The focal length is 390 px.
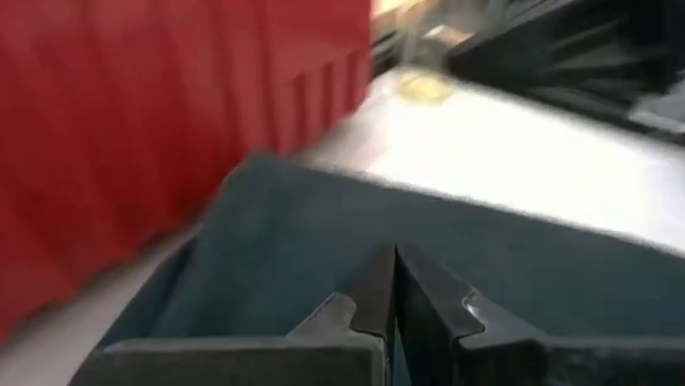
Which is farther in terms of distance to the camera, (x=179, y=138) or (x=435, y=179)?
(x=435, y=179)

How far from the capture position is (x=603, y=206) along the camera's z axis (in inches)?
11.42

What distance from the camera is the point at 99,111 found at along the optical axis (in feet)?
0.562

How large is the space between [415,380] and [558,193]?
272 millimetres

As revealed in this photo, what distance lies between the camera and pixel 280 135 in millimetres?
276

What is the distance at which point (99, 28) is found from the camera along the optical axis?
159 mm

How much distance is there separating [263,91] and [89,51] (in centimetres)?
10.2

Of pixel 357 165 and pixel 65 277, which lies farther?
pixel 357 165

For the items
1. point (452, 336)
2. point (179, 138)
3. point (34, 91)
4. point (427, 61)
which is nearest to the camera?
point (452, 336)

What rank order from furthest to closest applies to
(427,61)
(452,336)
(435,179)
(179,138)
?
(427,61)
(435,179)
(179,138)
(452,336)

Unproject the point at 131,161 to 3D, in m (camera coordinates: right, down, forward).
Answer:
(-0.103, -0.015, 0.194)

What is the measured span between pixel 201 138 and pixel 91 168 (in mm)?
59

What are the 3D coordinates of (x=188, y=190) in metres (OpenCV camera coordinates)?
(-0.090, -0.001, 0.230)

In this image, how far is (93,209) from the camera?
0.188 meters

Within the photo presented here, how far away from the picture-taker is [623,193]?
0.302 metres

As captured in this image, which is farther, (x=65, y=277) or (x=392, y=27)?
(x=392, y=27)

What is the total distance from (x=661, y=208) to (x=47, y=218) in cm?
39.1

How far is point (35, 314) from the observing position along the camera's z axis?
0.215 m

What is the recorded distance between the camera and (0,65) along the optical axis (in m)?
0.140

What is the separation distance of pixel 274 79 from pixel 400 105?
20.2cm

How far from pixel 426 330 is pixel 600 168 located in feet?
1.091

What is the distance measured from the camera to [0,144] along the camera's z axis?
0.149 meters

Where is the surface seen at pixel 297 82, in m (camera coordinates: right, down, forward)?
(-0.031, -0.076, 0.267)
